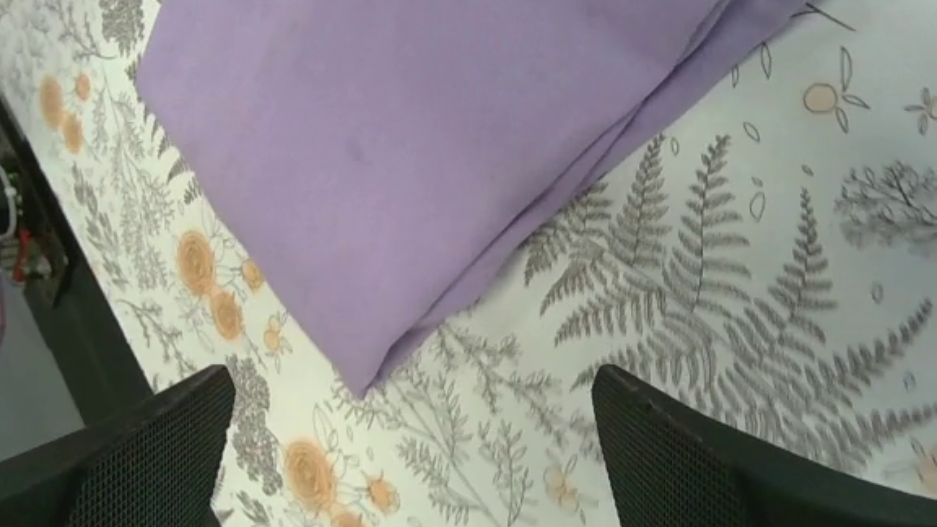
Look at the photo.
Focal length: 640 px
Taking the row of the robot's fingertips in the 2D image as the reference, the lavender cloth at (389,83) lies above it.
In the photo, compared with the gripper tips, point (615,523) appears lower.
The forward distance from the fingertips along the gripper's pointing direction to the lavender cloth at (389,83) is 153 millimetres.
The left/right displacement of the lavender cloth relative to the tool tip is 11 millimetres to the left.
